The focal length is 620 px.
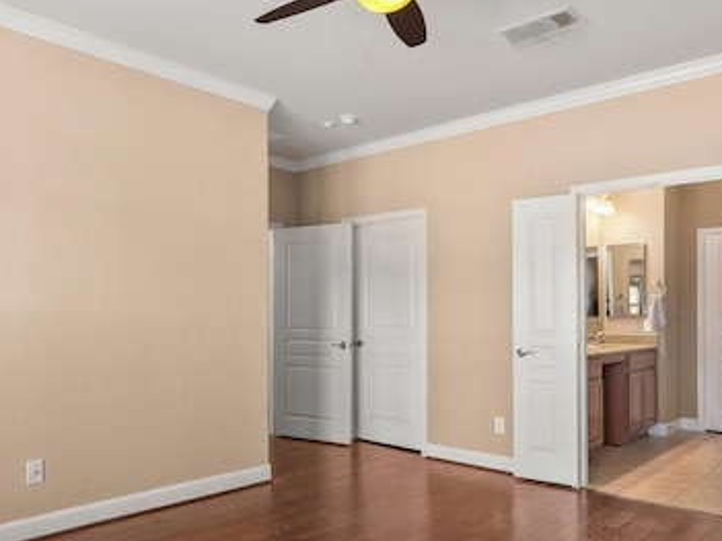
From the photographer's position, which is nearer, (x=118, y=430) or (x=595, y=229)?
(x=118, y=430)

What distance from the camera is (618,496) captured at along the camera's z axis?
13.8 feet

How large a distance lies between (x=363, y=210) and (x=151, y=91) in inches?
96.6

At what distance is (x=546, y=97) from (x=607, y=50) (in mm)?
864

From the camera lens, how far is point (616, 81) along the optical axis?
14.7 feet

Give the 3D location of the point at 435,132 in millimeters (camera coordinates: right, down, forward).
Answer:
(646, -1186, 5556)

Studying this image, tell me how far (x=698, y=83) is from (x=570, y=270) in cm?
144

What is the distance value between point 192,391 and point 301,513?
111 centimetres

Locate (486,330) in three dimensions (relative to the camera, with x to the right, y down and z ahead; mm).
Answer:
(1039, 506, 5137)

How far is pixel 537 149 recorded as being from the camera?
4943 millimetres

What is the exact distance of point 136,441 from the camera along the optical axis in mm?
3883

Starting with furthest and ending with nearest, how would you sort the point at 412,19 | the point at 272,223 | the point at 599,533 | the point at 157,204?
the point at 272,223, the point at 157,204, the point at 599,533, the point at 412,19

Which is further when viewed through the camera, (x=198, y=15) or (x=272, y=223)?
(x=272, y=223)

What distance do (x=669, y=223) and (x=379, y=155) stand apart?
10.5 ft

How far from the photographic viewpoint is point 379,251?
601 cm

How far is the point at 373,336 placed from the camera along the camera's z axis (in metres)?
5.99

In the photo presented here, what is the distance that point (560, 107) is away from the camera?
4.82 meters

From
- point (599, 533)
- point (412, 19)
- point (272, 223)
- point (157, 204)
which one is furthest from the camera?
point (272, 223)

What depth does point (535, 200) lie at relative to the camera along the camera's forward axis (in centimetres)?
480

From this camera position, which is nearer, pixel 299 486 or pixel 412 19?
pixel 412 19

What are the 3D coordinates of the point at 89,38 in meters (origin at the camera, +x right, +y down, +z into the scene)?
(-1.61, -1.37, 3.81)

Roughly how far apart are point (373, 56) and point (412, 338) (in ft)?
8.50

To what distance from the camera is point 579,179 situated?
469 centimetres
